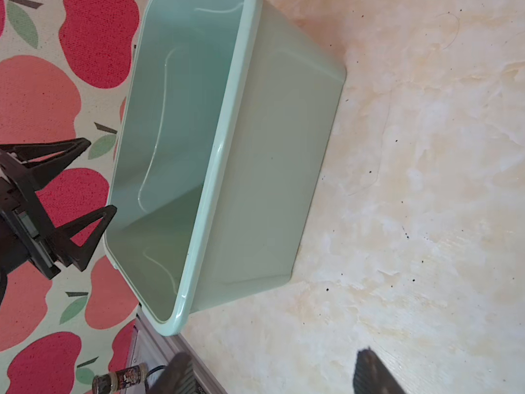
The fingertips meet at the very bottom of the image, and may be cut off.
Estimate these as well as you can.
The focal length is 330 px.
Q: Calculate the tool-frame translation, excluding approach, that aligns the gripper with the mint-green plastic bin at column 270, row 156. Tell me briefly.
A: You'd move 2 millimetres to the right and 54 millimetres down.
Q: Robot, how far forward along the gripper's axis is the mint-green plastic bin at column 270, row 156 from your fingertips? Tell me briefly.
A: About 277 millimetres, forward only.
